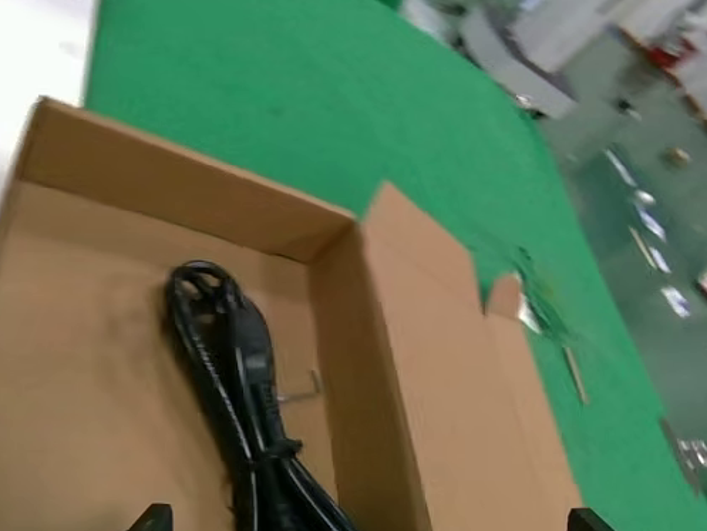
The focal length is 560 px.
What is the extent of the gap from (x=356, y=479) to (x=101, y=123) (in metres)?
0.213

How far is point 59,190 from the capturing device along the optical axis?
0.278 m

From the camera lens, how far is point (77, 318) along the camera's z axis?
24.9 cm

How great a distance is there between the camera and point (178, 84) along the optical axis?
15.21 inches

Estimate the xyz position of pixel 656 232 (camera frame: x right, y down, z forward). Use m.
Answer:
(1.989, -0.213, 3.707)

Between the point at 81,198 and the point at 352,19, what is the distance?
1.450 feet

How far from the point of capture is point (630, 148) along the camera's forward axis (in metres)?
4.470

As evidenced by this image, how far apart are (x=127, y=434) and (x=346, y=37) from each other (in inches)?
19.17

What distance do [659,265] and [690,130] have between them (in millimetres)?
3850

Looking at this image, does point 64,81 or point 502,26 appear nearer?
point 64,81

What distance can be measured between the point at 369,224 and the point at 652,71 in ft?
26.279

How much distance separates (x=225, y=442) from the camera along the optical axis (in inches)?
10.27

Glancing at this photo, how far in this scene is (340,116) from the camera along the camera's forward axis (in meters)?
0.503

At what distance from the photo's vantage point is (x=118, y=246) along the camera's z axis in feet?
0.930

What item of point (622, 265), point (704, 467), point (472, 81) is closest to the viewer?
point (704, 467)

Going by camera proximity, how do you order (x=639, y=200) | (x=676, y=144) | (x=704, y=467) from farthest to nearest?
(x=676, y=144) → (x=639, y=200) → (x=704, y=467)

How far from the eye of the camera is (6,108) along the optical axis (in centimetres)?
28.4

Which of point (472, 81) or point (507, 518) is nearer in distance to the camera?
point (507, 518)

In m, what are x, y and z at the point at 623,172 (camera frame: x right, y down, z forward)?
(1.916, -0.654, 4.012)

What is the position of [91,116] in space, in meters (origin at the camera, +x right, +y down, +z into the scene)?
(-0.121, -0.069, 0.255)

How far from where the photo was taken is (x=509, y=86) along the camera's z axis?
117.94 inches

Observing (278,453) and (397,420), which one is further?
(397,420)

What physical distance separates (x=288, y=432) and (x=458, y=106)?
0.520 metres
